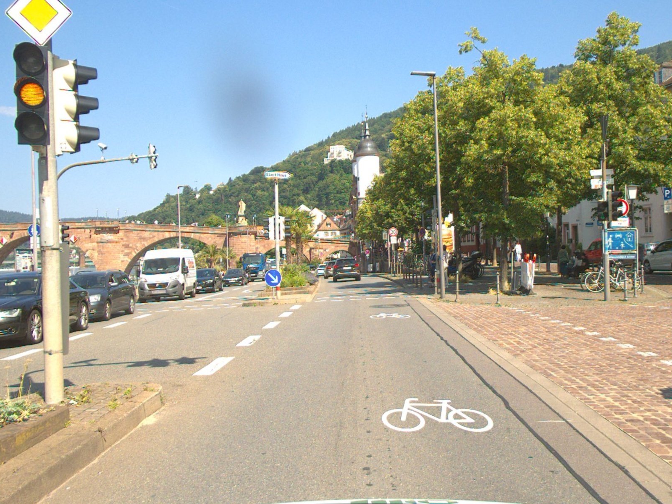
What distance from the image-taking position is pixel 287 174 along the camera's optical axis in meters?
26.5

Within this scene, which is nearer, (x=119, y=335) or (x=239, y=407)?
(x=239, y=407)

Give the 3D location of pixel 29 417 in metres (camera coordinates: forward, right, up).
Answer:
(5.03, -2.21, -1.14)

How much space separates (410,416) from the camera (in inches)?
247

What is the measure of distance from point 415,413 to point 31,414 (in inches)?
130

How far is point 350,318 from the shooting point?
16.6 metres

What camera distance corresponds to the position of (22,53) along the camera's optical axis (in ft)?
20.1

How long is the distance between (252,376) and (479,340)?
4540mm

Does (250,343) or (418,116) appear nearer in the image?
(250,343)

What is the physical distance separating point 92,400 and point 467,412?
3.52 meters

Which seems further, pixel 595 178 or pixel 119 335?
pixel 595 178

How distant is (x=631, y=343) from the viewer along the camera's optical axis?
1032 cm

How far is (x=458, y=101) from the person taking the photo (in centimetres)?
2369

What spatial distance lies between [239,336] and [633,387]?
8.28m

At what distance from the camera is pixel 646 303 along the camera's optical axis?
18059 mm

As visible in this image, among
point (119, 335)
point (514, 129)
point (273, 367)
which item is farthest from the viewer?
point (514, 129)

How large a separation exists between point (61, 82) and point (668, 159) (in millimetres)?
24005

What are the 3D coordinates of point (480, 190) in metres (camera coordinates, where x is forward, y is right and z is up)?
(24.54, 5.29, 2.16)

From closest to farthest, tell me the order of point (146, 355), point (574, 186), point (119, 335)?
1. point (146, 355)
2. point (119, 335)
3. point (574, 186)

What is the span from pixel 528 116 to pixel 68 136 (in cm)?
1751

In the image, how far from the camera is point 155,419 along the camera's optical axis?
254 inches

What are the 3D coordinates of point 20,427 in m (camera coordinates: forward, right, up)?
(4.93, -2.23, -1.19)

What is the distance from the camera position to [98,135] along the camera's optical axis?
6.59 m
